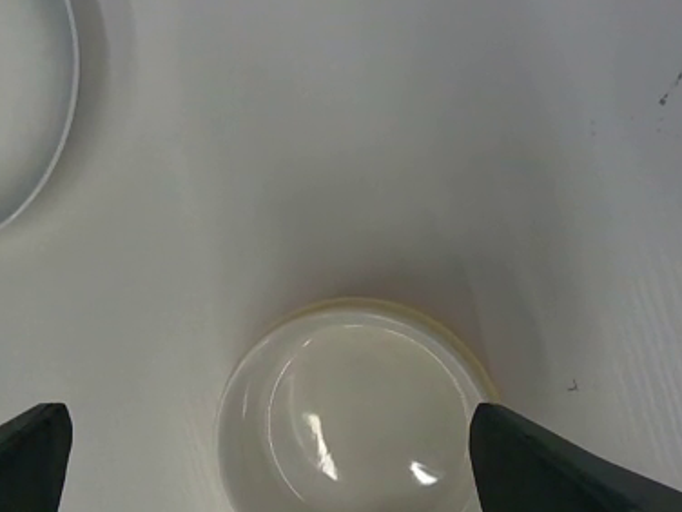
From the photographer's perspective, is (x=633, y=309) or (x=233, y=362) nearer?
(x=633, y=309)

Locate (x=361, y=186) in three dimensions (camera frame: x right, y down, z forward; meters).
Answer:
(0.009, -0.030, 0.324)

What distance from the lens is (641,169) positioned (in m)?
0.30

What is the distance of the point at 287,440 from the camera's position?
1.053 feet

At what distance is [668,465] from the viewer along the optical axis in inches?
11.73

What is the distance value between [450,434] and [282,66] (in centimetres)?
18.2

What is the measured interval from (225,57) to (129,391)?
16.7cm

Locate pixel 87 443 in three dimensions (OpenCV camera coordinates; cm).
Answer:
(-12.9, 9.6, 34.5)

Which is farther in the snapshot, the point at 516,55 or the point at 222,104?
the point at 222,104

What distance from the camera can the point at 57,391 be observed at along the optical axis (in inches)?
13.77

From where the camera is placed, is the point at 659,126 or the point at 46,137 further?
the point at 46,137

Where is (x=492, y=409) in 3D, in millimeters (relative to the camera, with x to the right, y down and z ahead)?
(30, 31, 142)

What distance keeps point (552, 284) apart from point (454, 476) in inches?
3.63

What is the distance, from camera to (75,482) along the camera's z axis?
1.135 feet

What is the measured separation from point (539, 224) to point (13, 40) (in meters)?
0.27

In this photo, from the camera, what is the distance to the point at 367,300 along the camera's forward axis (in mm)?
297

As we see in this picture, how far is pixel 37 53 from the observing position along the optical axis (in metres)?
0.35

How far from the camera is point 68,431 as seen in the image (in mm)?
143

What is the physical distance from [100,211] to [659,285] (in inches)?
10.05

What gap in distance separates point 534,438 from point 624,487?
0.02 meters

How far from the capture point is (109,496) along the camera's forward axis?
343 mm
